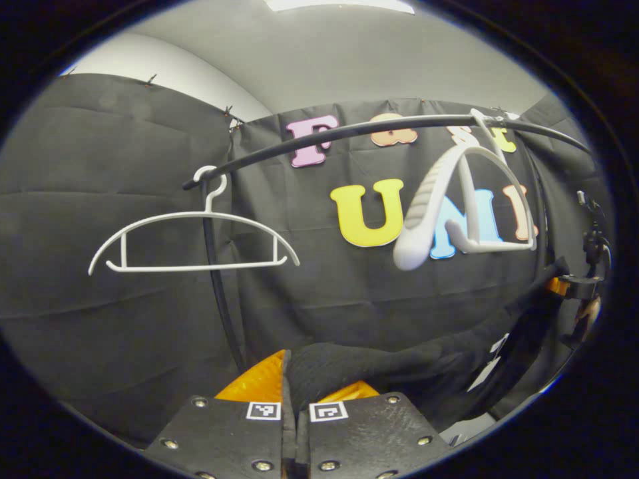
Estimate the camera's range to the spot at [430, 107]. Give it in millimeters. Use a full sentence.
The depth of the spot at [430, 107] is 869 millimeters.
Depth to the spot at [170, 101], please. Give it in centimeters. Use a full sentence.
The camera is separated from the spot at [170, 101] by 70.7 centimeters.
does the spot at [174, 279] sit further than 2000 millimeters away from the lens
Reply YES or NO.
NO.
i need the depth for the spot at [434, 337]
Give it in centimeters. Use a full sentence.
The depth of the spot at [434, 337] is 73.6 centimeters.
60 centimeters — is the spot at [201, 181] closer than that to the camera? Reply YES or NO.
YES.
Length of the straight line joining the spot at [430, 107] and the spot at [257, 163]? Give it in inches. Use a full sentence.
Between the spot at [430, 107] and the spot at [257, 163], the distance is 43.2 inches.
